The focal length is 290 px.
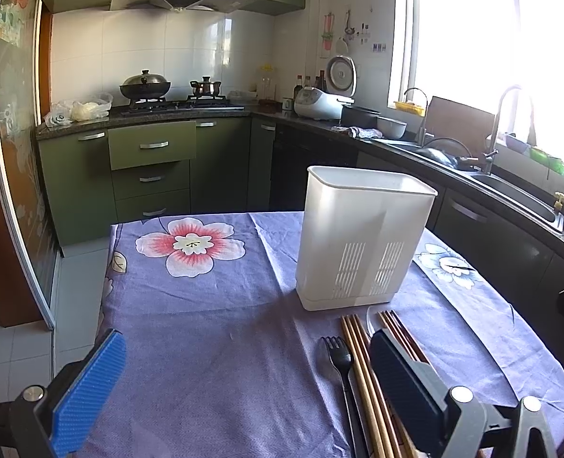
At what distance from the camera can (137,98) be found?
148.8cm

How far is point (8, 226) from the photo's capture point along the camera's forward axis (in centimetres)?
71.3

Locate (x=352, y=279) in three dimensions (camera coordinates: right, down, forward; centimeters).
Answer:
(8.0, 5.5, 32.4)

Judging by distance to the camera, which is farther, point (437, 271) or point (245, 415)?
point (437, 271)

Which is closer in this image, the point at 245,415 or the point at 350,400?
the point at 245,415

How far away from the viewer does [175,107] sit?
62.57 inches

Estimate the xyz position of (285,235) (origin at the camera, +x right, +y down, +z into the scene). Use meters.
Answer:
(0.006, 0.010, 0.495)

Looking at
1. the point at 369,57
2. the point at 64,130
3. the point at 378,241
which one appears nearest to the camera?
the point at 378,241

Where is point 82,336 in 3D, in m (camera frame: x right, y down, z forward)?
(-0.855, 0.457, 0.992)

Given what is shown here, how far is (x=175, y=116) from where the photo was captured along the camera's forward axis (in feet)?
4.755

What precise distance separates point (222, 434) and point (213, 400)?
0.035 m

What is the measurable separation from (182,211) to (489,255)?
1.647m

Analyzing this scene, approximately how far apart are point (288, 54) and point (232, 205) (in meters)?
1.281

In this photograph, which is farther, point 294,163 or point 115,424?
point 294,163

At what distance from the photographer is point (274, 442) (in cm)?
18.9

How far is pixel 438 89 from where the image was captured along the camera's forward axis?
1342 mm

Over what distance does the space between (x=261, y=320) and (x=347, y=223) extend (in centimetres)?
14.1

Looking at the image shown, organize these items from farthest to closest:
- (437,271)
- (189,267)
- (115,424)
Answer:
1. (437,271)
2. (189,267)
3. (115,424)

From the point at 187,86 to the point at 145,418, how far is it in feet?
7.234

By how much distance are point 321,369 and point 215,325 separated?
12.2 cm

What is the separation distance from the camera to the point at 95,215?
4.771 feet

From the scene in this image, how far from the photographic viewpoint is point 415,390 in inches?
2.86

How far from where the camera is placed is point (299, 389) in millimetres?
240
